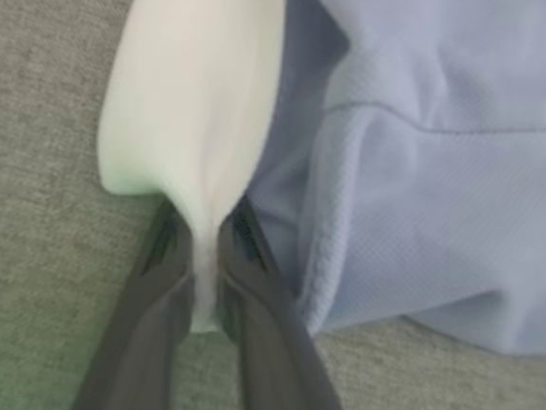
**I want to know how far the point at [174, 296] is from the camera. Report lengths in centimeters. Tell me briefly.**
Measured from the camera, the point at [174, 296] is 7.4 cm away.

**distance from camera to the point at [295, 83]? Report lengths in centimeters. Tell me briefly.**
The range from the camera to the point at [295, 83] is 10.5 cm.

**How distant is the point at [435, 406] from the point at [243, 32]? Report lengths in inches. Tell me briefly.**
Measured in 3D, the distance from the point at [243, 32] to the point at [435, 406] is 3.5 in.

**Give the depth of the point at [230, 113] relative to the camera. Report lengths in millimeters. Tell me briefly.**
The distance between the lens and the point at [230, 113] is 98 mm.

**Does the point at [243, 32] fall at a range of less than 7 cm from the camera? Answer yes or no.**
no

